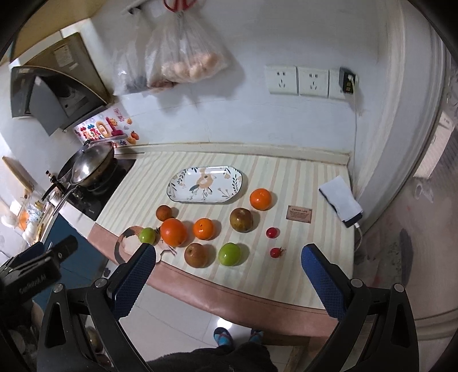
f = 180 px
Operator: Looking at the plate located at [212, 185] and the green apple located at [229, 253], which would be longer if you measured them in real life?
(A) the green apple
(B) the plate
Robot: (B) the plate
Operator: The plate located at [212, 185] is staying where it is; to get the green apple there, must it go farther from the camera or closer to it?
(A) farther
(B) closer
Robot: (A) farther
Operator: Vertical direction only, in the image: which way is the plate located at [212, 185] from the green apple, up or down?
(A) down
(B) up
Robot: (B) up
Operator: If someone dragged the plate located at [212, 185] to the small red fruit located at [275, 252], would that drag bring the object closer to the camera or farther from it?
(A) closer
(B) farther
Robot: (A) closer
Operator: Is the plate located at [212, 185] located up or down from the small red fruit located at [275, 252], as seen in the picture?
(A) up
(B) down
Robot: (A) up
